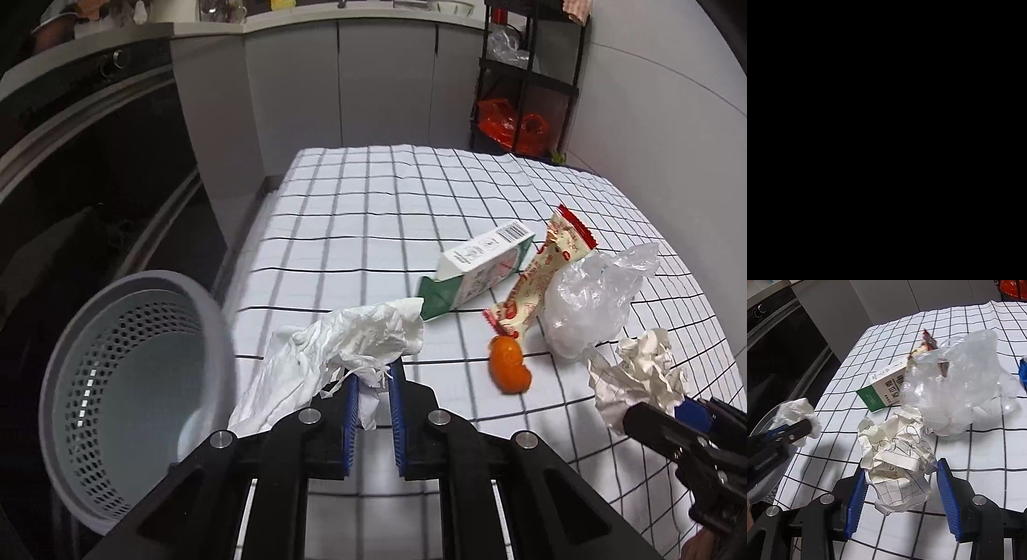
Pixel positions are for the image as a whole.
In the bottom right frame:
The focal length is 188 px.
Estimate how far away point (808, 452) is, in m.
0.284
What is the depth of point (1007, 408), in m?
0.198
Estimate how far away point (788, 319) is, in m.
0.574
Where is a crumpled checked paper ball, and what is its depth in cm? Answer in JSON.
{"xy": [898, 457], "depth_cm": 10.3}
